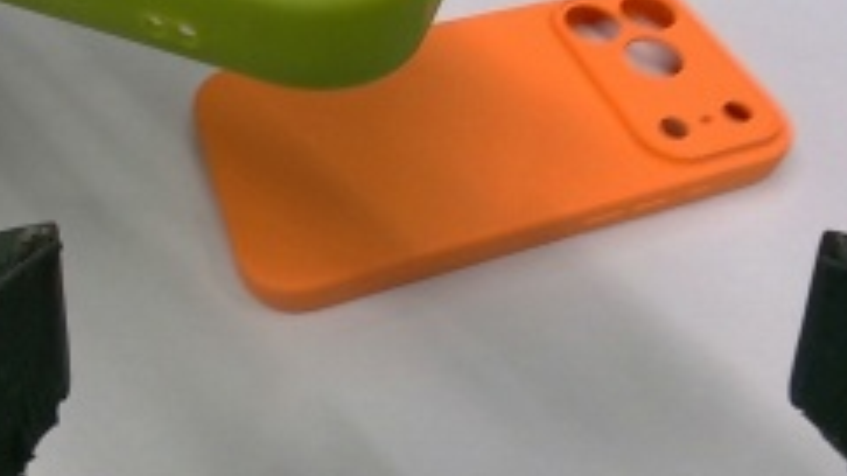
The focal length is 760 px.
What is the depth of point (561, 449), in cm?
15.9
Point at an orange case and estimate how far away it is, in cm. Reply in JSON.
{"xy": [488, 148], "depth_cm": 19.5}
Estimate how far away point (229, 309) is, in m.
0.178
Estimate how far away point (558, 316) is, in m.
0.178
